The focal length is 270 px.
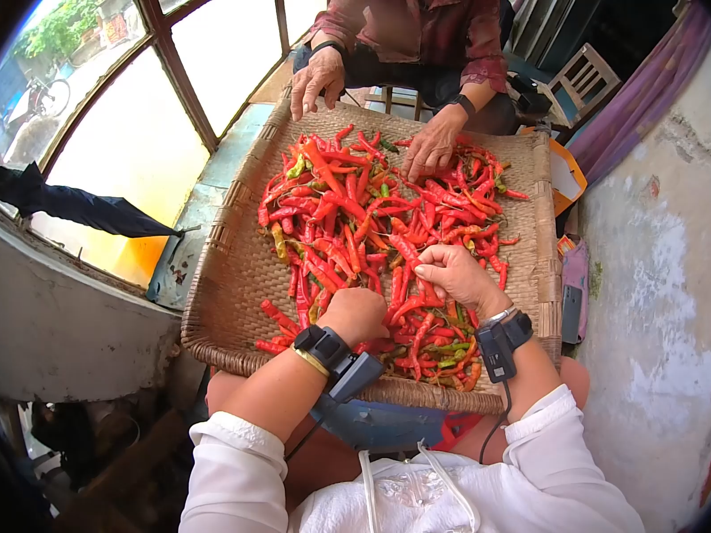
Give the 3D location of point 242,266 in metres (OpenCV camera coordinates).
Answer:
(-0.183, 0.000, 0.417)

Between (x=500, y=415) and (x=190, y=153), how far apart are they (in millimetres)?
1184

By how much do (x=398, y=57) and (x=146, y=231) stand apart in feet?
2.879

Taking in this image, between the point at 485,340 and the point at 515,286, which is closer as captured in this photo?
the point at 485,340

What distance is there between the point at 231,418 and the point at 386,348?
26.5 cm

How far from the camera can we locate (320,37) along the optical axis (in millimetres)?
409

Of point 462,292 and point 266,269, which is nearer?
point 462,292

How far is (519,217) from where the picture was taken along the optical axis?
0.481 metres

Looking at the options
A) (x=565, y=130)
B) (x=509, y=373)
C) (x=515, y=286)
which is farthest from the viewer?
(x=565, y=130)

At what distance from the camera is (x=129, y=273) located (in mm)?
640

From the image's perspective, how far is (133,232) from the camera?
57.1 centimetres

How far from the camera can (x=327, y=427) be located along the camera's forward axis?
2.210 ft

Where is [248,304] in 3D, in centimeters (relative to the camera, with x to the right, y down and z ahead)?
(-17.1, 6.1, 41.2)

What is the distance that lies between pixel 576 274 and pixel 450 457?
0.630m

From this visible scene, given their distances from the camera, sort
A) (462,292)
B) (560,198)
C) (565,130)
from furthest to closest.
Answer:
(565,130)
(560,198)
(462,292)

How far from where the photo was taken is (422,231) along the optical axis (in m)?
0.472

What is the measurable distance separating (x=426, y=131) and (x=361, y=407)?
2.259ft

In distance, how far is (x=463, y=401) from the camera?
1.027 feet

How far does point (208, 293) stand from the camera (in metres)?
0.351

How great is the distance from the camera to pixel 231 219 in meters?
0.396

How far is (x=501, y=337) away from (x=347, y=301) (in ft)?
0.634

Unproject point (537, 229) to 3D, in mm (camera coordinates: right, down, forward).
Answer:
(347, -70, 438)

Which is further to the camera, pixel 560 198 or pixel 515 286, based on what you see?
pixel 560 198
